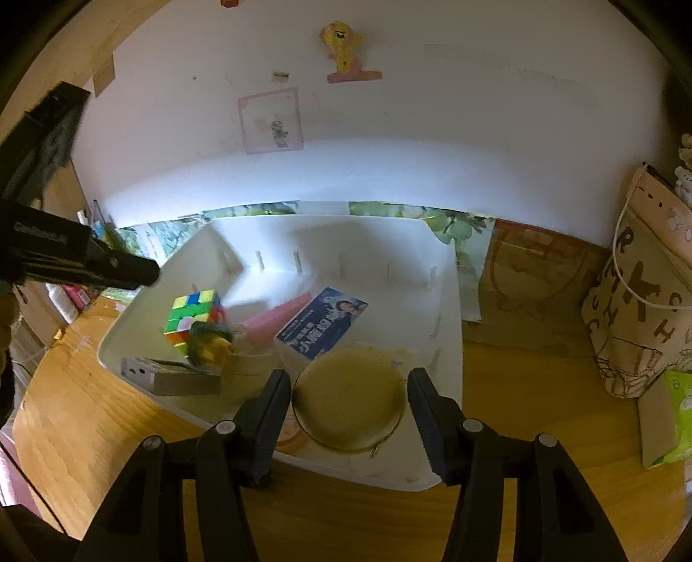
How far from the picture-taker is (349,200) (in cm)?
26.9

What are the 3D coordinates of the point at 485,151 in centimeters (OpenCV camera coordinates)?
(12.7, -14.2, 19.6)

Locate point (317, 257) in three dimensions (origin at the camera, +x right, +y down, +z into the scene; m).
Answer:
(-0.039, -0.058, 0.321)

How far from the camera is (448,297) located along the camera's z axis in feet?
0.63

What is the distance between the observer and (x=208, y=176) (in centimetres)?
28.1

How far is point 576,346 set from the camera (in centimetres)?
22.3

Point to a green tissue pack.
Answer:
[674,410]

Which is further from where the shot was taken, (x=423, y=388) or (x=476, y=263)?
(x=476, y=263)

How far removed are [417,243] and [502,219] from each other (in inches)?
3.87

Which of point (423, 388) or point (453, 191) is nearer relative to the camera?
point (423, 388)

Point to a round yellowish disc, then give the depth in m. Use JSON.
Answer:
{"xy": [350, 402], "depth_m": 0.093}

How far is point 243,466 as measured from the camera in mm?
57

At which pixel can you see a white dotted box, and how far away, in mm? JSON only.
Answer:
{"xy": [169, 374], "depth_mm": 166}

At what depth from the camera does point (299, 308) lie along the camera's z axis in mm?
268

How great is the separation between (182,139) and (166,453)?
1.190 ft

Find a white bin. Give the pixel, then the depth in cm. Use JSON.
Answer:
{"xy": [450, 346], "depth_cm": 15.3}

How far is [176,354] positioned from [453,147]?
0.36 metres

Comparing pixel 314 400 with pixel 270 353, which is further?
pixel 270 353

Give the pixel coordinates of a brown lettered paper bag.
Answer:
(636, 311)

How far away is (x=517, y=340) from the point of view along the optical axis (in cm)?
24.3

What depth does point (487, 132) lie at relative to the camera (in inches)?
7.18

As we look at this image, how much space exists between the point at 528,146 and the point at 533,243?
107mm
